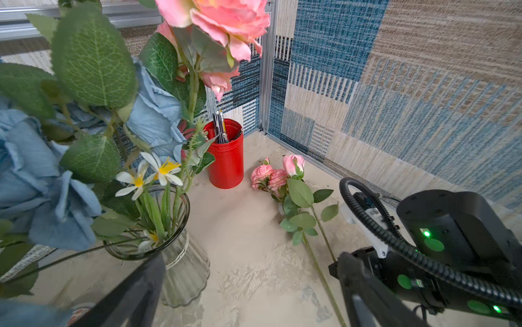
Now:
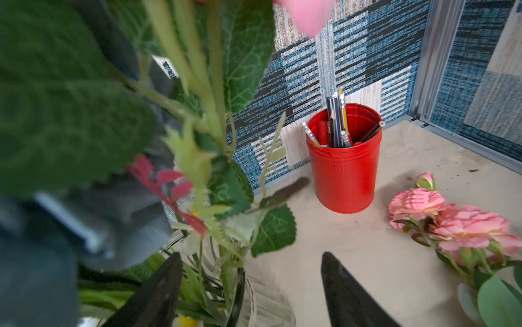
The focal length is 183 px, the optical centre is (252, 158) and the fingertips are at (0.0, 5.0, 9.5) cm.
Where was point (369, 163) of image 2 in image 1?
[238, 153]
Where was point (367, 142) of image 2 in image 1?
[236, 140]
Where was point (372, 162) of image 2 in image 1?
[240, 153]
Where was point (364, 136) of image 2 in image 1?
[235, 137]
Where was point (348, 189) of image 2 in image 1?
[228, 171]
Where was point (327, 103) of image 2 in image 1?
[213, 117]
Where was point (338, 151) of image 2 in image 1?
[222, 145]
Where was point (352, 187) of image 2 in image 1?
[231, 169]
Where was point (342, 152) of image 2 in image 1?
[224, 146]
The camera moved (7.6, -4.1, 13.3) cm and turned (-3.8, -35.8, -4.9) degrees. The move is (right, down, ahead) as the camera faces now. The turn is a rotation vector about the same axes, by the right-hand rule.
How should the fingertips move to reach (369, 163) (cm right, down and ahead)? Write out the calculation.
Same point in image 1: (238, 153)
Lens distortion: small
With the camera's turn undone = (238, 153) rotated by (3.8, 35.8, 4.9) degrees = (365, 143)
Parallax in y = 143 - 163 = -20 px
Pixels from centre = 143 - 158 = -15 px
Depth = (focal length * move down - pixels from centre * move ahead) / parallax = (183 * (-4.1) - (-15) * 13.3) / (-20) = (-750.3 - (-199.5)) / (-20) = -550.8 / (-20) = 27.5 cm
Right of the camera = (x - centre x) * depth / focal length = (369 - 252) * 27.5 / 183 = 17.6 cm
Down from the camera = (y - centre y) * depth / focal length = (163 - 158) * 27.5 / 183 = 0.8 cm
From the fingertips = (right, down, depth) - fingertips = (17.6, 0.8, 27.5) - (0.0, 5.0, 9.5) = (17.6, -4.2, 18.0) cm
Between the fingers? no
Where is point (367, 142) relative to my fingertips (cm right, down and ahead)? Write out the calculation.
Same point in image 1: (236, 140)
Lens distortion: small, but non-square pixels can throw off triangulation
Depth by eye: about 24.7 cm
Right of the camera: about 15.7 cm
Down from the camera: about -2.0 cm
From the fingertips = (right, down, depth) - fingertips = (15.7, -2.0, 24.7) - (0.0, 5.0, 9.5) = (15.7, -7.0, 15.2) cm
Between the fingers? no
